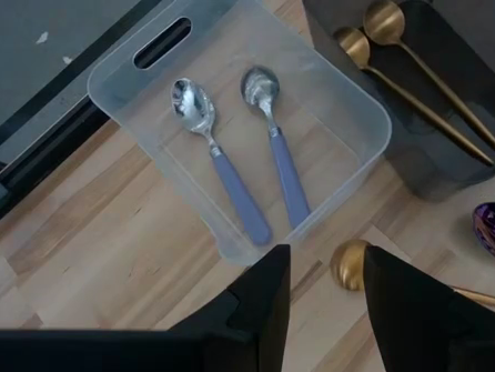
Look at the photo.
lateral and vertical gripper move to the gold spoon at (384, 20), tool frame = 6 centimeters right; 10 centimeters up
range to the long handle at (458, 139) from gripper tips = 24 centimeters
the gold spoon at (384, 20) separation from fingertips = 28 centimeters
